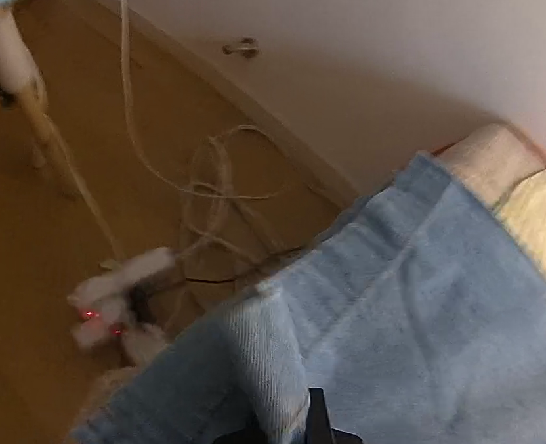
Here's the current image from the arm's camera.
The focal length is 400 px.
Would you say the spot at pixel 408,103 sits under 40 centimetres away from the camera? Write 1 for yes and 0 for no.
0
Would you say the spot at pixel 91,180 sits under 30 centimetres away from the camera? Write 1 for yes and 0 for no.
0
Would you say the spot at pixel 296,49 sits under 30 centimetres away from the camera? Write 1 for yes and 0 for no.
0
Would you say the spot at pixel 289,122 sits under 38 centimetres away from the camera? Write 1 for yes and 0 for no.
0
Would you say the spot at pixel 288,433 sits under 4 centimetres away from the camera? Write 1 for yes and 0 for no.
0
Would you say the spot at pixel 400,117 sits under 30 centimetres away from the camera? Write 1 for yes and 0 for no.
0
